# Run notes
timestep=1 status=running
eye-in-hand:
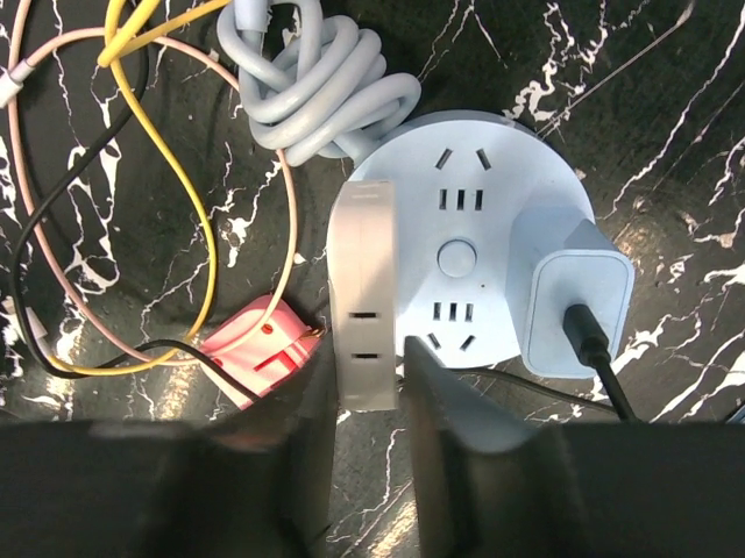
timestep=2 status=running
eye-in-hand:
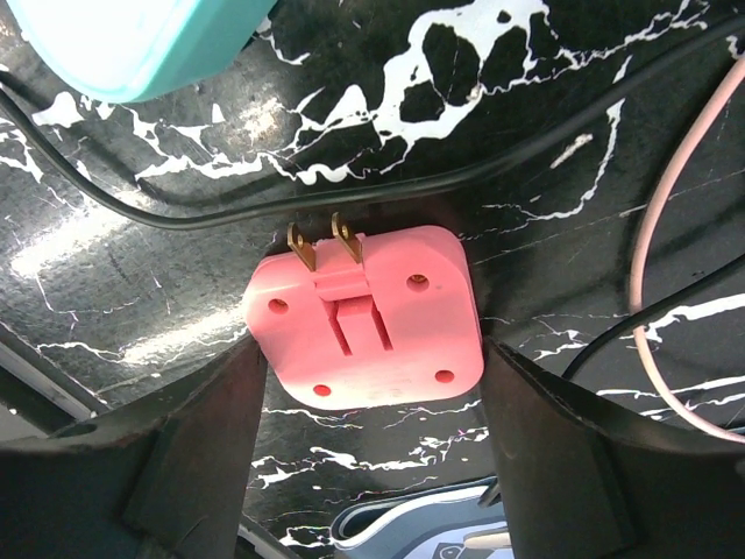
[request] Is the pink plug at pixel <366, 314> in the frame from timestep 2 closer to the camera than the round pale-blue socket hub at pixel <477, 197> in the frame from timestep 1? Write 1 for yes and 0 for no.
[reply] 1
